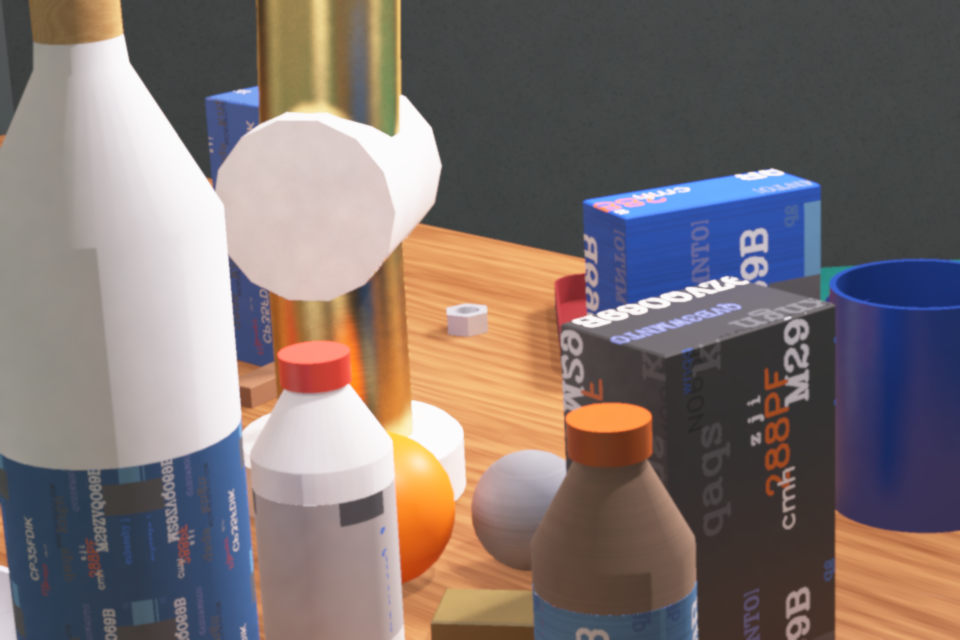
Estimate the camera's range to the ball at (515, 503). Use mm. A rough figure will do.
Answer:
Around 992 mm.
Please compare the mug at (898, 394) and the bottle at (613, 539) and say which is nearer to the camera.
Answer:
The bottle.
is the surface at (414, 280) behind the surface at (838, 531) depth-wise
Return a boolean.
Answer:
True
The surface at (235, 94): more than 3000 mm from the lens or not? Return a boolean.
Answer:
False
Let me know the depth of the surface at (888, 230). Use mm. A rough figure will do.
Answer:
Around 3727 mm.
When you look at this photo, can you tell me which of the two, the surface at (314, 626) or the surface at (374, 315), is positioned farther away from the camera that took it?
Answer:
The surface at (374, 315).
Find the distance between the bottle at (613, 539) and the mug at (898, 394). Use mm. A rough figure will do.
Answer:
Around 318 mm.
